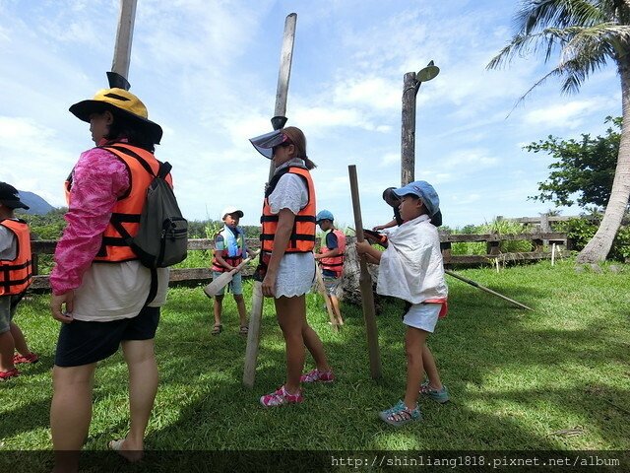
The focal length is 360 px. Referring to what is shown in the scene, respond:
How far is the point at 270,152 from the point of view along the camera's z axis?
313 cm

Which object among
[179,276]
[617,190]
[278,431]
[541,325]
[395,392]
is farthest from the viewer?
[617,190]

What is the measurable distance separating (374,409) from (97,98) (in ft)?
10.0

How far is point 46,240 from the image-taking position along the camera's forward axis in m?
6.80

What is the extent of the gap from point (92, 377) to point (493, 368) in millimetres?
3840

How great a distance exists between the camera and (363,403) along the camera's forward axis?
10.4 feet

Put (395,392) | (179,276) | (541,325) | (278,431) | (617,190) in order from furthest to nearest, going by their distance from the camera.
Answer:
(617,190)
(179,276)
(541,325)
(395,392)
(278,431)

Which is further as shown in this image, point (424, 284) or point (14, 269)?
point (14, 269)

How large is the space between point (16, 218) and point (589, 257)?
46.7ft

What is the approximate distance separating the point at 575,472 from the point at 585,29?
13.6 meters

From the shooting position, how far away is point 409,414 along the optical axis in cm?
285

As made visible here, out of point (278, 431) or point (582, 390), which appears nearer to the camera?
point (278, 431)

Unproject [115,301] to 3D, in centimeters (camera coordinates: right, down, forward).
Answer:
(-112, 36, 203)

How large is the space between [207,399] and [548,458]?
8.74ft

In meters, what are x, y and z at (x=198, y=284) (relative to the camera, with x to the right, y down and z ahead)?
(-2.74, 1.12, 8.49)

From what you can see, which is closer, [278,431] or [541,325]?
[278,431]

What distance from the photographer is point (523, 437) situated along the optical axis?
270 cm

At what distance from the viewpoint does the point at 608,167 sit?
19.2m

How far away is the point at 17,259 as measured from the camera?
12.4 ft

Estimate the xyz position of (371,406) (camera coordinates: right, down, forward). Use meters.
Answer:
(0.49, 1.47, 3.12)

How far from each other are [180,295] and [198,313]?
1.45 meters

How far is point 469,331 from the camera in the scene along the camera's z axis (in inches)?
211

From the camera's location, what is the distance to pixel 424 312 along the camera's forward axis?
2836 mm
